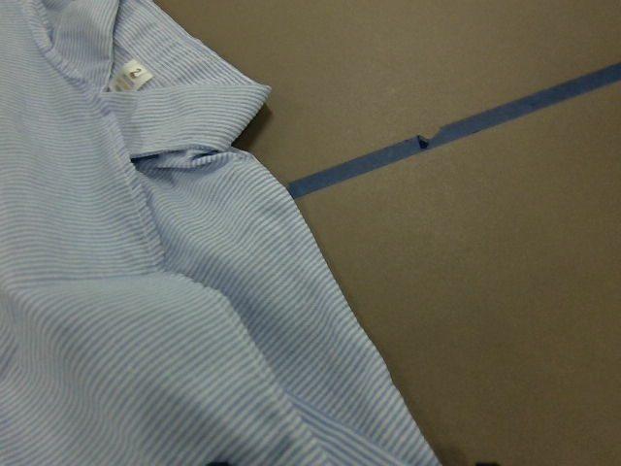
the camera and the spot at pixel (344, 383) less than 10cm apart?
No.
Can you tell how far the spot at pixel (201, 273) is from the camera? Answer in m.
Roughly 0.197m.
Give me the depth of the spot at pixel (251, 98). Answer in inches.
The depth is 9.2in.
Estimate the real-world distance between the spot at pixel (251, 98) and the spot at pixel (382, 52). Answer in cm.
Around 7.9cm, point to point.
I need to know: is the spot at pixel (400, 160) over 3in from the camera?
Yes.
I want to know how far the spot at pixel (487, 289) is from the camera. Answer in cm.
I'd say 17.9cm.
